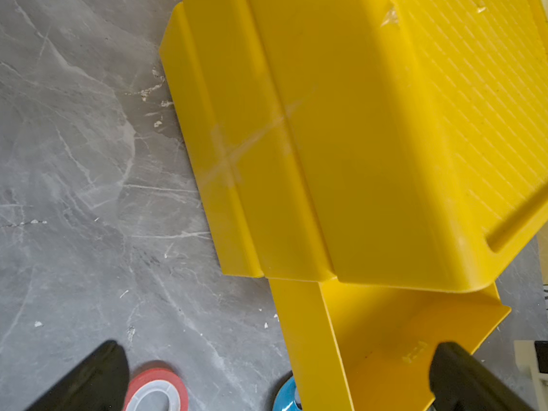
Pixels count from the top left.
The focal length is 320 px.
Measured from the camera, the spot at pixel (207, 281) sits behind the spot at pixel (533, 89) by eleven centimetres.
The spot at pixel (181, 257) and the spot at pixel (468, 174) differ in depth, and the closer of them is the spot at pixel (468, 174).
The camera's distance to the spot at pixel (460, 17) comes out to fifteen centimetres.
The distance between the lens and the spot at pixel (309, 265) is eighteen centimetres.
